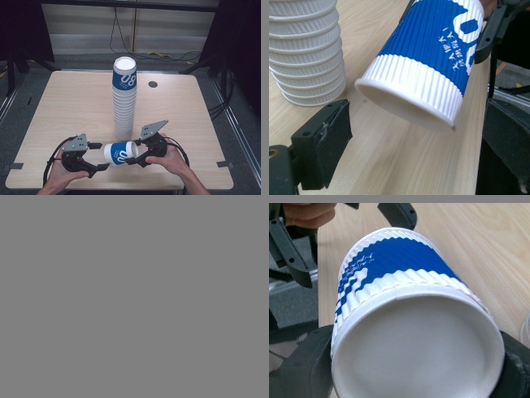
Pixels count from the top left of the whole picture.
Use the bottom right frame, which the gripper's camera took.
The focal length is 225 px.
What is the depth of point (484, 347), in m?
0.07
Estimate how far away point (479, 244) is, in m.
0.27
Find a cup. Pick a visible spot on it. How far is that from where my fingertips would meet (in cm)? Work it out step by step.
Where the fingertips would meet: at (403, 339), depth ≈ 11.2 cm
Cup: at (414, 358), depth ≈ 7.3 cm
Ahead = object depth - fingertip depth = 7.3 - 11.2 = -3.9 cm
Right of the fingertips ≈ 0.1 cm
Down from the fingertips ≈ 0.4 cm
Distance = √(ahead² + right² + down²) = √((-3.9)² + 0.1² + 0.4²) = 3.9 cm
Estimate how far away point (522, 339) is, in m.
0.19
